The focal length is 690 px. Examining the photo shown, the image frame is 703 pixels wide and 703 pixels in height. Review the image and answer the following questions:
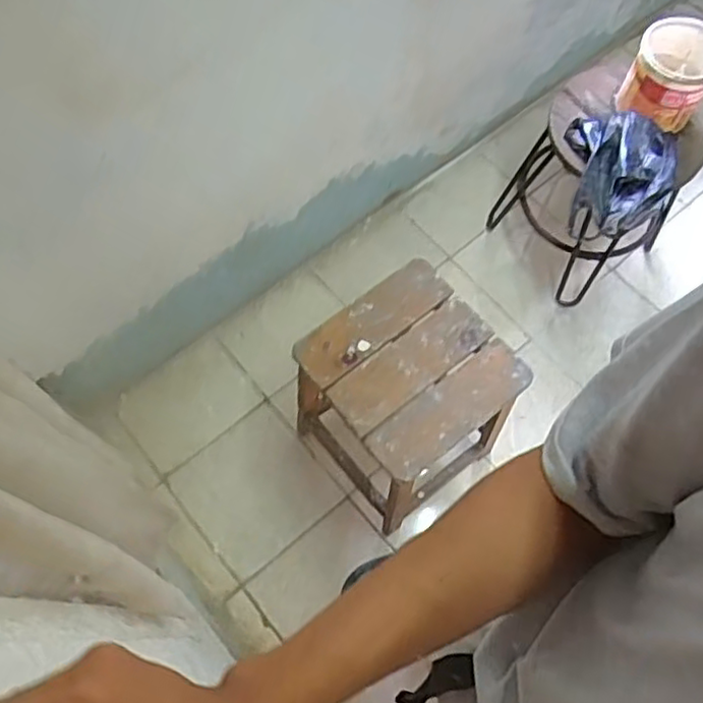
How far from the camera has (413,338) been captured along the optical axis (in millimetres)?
1173

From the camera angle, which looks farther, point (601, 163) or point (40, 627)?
point (601, 163)

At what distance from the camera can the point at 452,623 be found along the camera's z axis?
0.39 metres

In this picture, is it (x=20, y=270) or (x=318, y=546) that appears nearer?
(x=20, y=270)

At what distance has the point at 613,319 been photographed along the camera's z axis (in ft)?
5.82

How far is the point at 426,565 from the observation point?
15.75 inches

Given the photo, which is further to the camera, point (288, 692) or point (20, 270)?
point (20, 270)

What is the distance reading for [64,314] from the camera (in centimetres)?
139.7

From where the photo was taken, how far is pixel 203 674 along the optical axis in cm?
110.9

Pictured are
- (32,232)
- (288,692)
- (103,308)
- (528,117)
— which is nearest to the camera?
(288,692)

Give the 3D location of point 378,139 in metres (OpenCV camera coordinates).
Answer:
(0.063, -0.491, 1.583)

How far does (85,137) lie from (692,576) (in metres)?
1.14

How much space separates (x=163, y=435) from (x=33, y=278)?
0.54 metres

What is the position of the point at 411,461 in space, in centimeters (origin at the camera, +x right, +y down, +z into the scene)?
(9.3, 17.1, 108.5)

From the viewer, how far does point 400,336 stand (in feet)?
3.84

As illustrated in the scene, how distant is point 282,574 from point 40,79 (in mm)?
1064

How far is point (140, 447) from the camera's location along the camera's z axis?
1.70m

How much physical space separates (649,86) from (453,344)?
2.291ft

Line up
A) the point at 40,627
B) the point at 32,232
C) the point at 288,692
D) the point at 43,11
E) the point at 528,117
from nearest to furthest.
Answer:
the point at 288,692, the point at 40,627, the point at 43,11, the point at 32,232, the point at 528,117

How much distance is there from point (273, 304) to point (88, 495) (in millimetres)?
1033

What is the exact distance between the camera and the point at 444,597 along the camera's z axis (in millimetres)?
394

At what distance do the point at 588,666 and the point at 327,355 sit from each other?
2.582 ft

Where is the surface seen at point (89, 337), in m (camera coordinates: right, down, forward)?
(-0.553, -0.031, 1.451)
